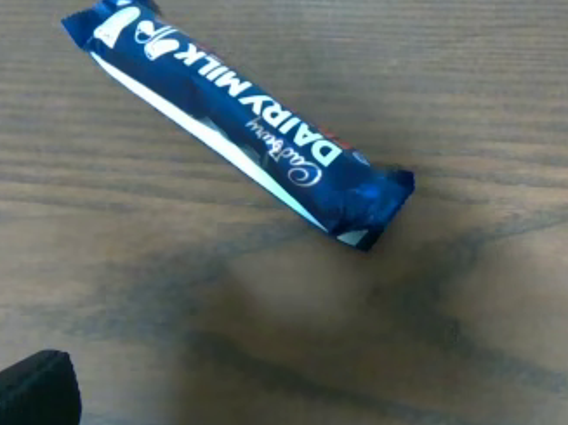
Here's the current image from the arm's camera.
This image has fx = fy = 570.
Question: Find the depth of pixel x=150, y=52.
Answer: The camera is separated from pixel x=150, y=52 by 0.213 meters.

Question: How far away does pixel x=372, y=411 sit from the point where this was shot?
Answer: Measured from the camera, pixel x=372, y=411 is 0.184 meters away.

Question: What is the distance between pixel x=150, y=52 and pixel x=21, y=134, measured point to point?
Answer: The segment joining pixel x=150, y=52 and pixel x=21, y=134 has a length of 0.064 meters.

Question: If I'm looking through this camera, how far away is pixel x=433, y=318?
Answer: The range from the camera to pixel x=433, y=318 is 0.193 meters.

